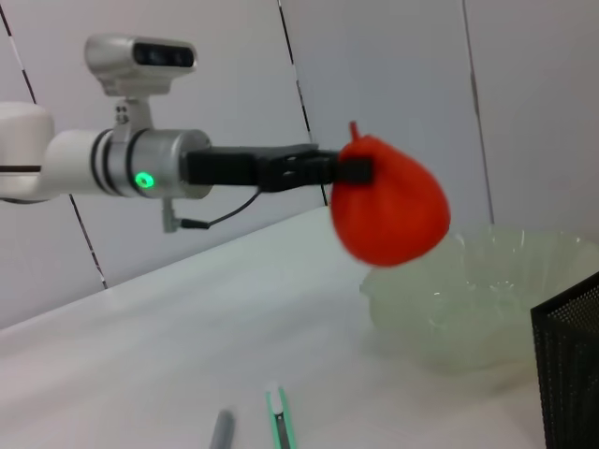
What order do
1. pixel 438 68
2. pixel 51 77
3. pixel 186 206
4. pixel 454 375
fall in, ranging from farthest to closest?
1. pixel 186 206
2. pixel 51 77
3. pixel 438 68
4. pixel 454 375

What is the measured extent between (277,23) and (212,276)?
43.1cm

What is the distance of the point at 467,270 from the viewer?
2.003ft

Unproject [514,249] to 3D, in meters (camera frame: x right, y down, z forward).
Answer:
(0.216, 0.024, 0.592)

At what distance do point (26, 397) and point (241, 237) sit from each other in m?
0.451

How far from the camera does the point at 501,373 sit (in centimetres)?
46.6

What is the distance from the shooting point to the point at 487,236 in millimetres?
612

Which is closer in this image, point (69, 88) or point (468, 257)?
point (468, 257)

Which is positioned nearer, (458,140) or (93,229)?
(458,140)

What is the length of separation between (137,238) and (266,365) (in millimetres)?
439

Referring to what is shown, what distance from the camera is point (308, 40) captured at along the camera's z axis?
2.969 ft

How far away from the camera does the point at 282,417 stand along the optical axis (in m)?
0.462

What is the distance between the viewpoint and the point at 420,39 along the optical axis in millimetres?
697

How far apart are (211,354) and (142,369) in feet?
0.251

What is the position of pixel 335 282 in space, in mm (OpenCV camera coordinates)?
(38, 71, 716)

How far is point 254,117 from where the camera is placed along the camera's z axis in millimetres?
961

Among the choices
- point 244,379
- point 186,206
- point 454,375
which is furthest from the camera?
point 186,206

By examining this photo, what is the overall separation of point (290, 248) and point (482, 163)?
326 millimetres

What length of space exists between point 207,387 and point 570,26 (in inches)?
18.90

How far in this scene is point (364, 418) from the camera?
0.449 m

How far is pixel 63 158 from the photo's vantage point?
0.460 m

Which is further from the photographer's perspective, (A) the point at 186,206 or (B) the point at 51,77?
(A) the point at 186,206

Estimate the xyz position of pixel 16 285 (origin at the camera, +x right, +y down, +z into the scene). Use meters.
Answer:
(-0.430, 0.089, 0.850)
